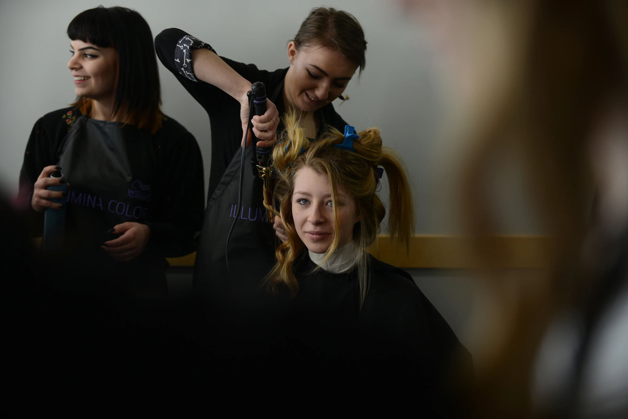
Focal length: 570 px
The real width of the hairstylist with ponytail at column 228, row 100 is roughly 0.49 m.
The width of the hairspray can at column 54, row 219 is 0.05 m.
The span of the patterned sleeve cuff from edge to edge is 0.10 m.
